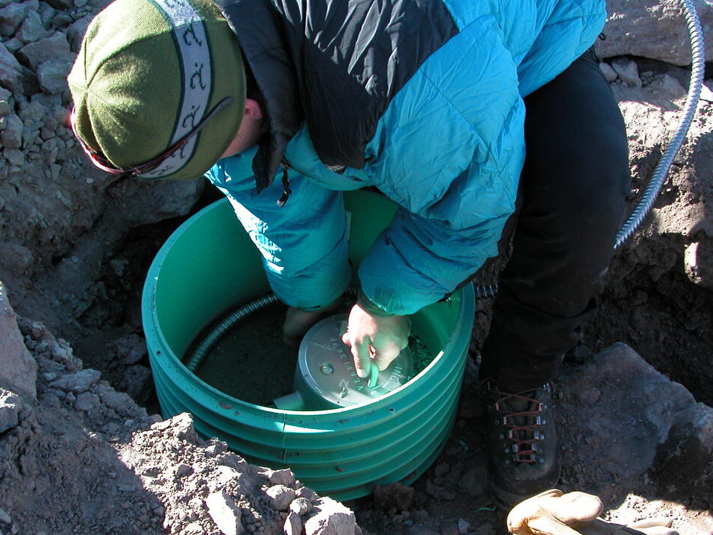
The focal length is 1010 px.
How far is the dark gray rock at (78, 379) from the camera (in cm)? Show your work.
Opposite edges: (50, 386), (100, 373)
Actual span ≈ 8.2 cm
Span in pixels = √((100 - 50)² + (386 - 373)²) = 52 px
Depth = focal length × actual span / span in pixels = 1010 × 8.2 / 52 = 159.3 cm
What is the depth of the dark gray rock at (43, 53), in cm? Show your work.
Opposite edges: (25, 62), (69, 44)
Actual span ≈ 8.8 cm
Span in pixels = √((69 - 25)² + (62 - 44)²) = 48 px
Depth = focal length × actual span / span in pixels = 1010 × 8.8 / 48 = 185.2 cm
